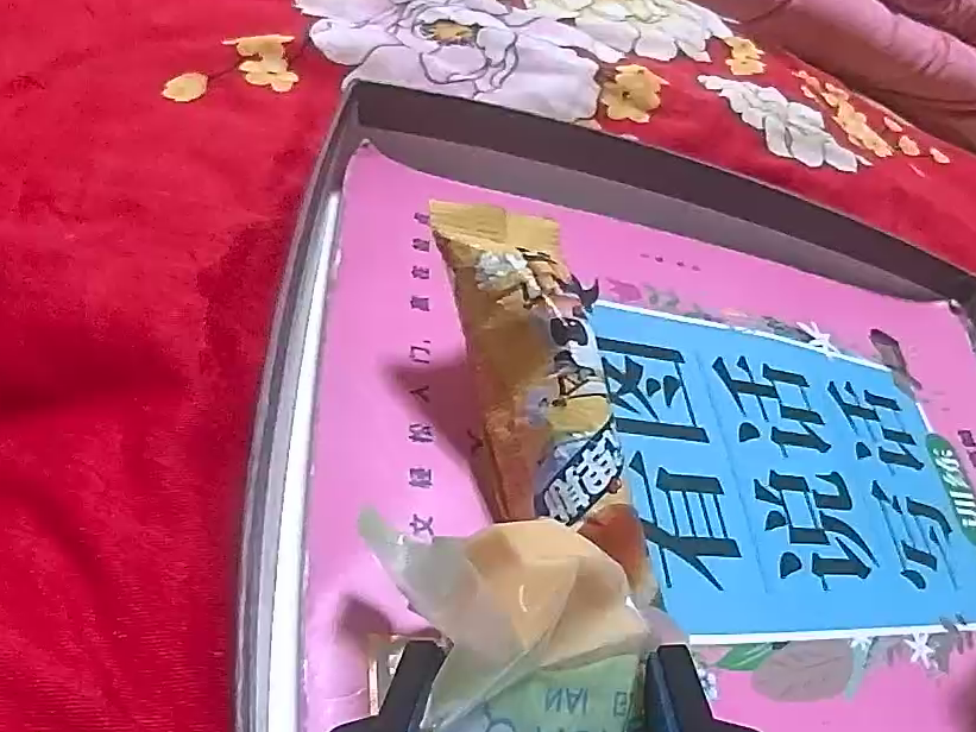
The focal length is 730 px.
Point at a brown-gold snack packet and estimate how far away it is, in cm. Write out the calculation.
Location: (553, 441)
Edges: (484, 415), (605, 387)
Size in the image = sqrt((605 - 484)**2 + (415 - 387)**2) = 124 px
True size ~ 2.7 cm
Depth = focal length * true size / size in the image = 730 * 2.7 / 124 = 15.9 cm
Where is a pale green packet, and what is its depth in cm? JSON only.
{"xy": [553, 671], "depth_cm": 10.3}
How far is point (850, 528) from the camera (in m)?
0.212
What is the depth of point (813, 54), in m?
0.559
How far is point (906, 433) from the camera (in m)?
0.255
